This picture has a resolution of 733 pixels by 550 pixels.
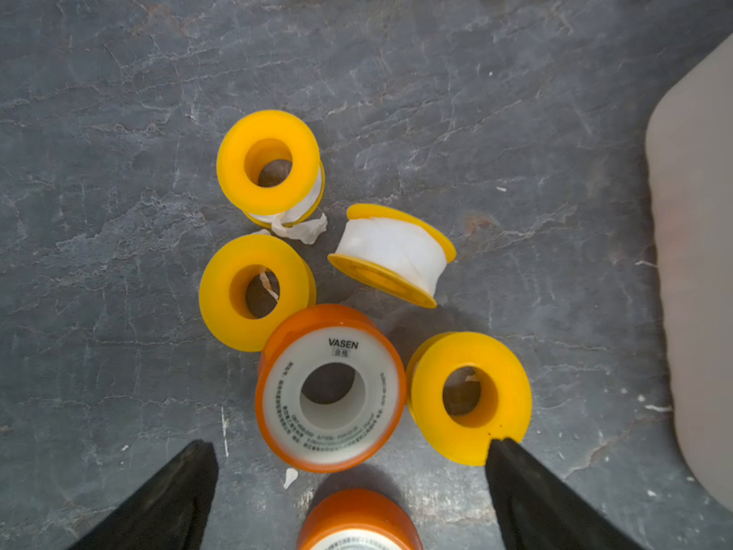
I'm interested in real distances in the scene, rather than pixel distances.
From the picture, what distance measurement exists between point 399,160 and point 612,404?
0.177 metres

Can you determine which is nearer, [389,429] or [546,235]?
[389,429]

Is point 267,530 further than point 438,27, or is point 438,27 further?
point 438,27

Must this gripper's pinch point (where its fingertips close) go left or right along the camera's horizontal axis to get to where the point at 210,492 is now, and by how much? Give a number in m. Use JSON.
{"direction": "left", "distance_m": 0.042}

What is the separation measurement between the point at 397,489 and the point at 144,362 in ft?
0.532

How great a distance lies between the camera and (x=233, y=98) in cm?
19.9

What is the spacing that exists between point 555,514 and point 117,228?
0.798 ft

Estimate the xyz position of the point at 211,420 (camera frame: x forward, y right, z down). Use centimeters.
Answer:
(17.2, -9.0, 7.9)

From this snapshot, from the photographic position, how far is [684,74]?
0.663ft

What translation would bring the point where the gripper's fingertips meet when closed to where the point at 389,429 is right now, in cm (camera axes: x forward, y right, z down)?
(5.6, 1.6, 2.0)

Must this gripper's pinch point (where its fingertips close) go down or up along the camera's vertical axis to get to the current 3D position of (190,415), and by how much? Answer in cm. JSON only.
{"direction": "down", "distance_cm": 2.5}

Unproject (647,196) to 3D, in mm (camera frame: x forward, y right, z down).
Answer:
(192, 166, -43)

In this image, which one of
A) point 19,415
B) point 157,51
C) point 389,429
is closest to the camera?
point 389,429

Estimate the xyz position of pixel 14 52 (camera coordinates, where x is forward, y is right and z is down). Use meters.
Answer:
(0.202, -0.247, -0.146)

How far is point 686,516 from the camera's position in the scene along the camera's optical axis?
169 millimetres

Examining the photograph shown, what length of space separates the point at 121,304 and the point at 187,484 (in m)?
0.152

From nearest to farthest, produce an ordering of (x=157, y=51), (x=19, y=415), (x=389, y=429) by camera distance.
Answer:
1. (x=389, y=429)
2. (x=19, y=415)
3. (x=157, y=51)

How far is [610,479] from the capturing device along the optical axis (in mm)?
171

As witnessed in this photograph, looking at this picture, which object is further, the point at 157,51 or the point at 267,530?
the point at 157,51

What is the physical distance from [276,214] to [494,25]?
18.4 cm

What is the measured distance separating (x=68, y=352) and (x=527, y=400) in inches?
10.26

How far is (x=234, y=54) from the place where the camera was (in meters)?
0.203

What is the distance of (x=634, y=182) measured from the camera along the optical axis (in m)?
0.193

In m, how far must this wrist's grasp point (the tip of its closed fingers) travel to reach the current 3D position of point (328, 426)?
0.054

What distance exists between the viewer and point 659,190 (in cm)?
18.2

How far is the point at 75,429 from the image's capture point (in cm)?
17.0

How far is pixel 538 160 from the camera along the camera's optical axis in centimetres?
19.4
